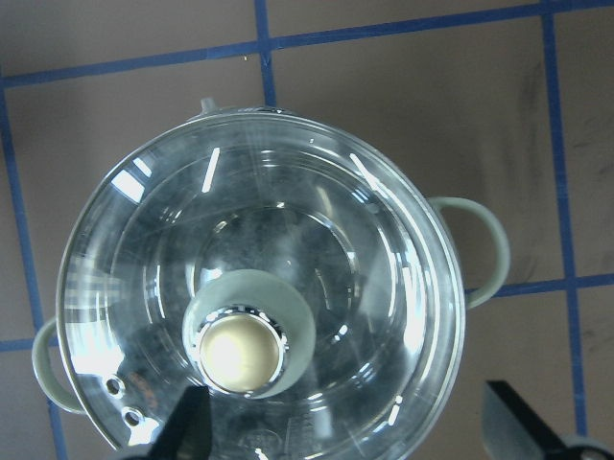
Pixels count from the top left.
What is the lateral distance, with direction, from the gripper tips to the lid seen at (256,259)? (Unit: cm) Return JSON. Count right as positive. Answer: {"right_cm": -5.5}
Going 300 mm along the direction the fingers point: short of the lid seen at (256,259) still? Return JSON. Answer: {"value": false}
